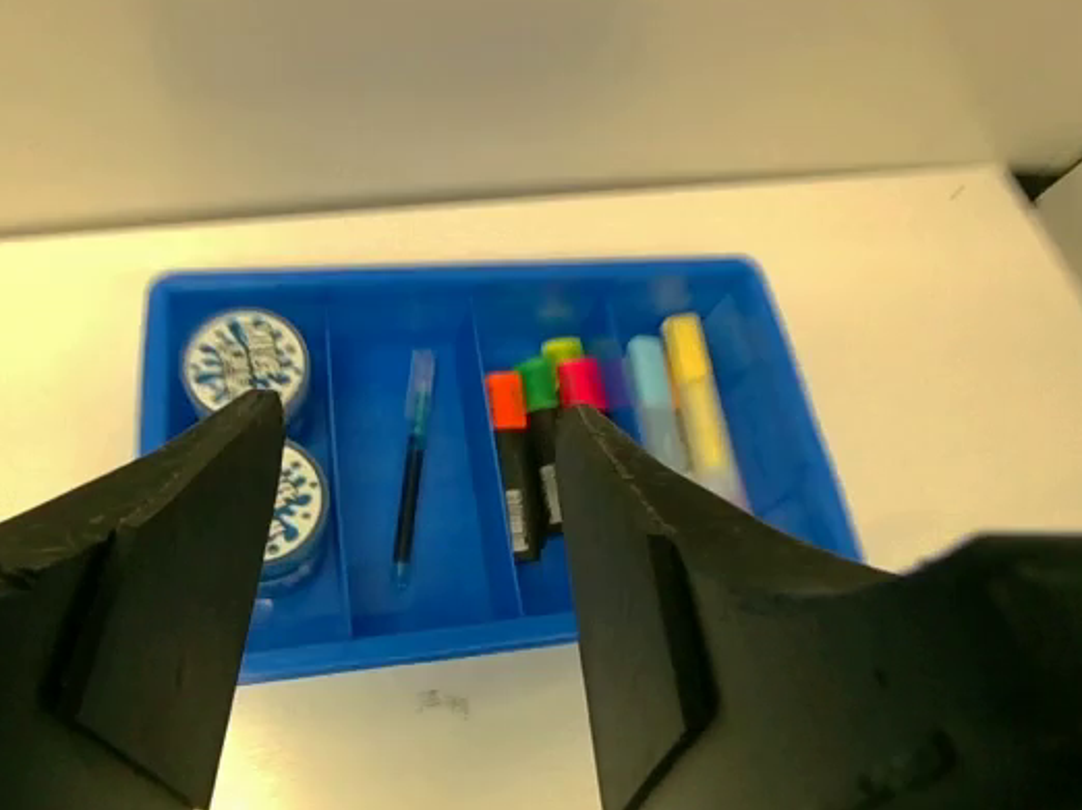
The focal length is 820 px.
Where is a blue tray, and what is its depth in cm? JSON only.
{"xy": [473, 601], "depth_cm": 44.3}
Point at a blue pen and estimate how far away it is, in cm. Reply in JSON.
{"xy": [421, 359], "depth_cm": 50.2}
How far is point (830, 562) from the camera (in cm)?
7.5
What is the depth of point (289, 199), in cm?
53.5
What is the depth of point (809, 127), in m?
0.578
